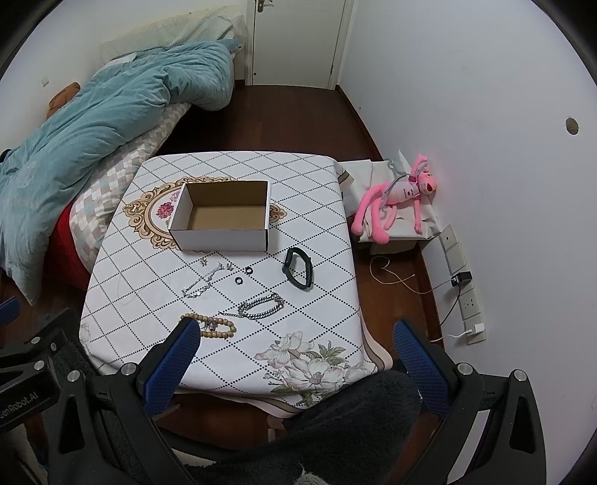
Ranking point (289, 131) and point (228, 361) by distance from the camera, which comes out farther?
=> point (289, 131)
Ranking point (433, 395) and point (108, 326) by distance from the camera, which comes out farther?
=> point (108, 326)
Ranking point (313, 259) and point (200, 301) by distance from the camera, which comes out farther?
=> point (313, 259)
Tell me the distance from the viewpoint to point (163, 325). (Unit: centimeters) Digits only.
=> 34.2
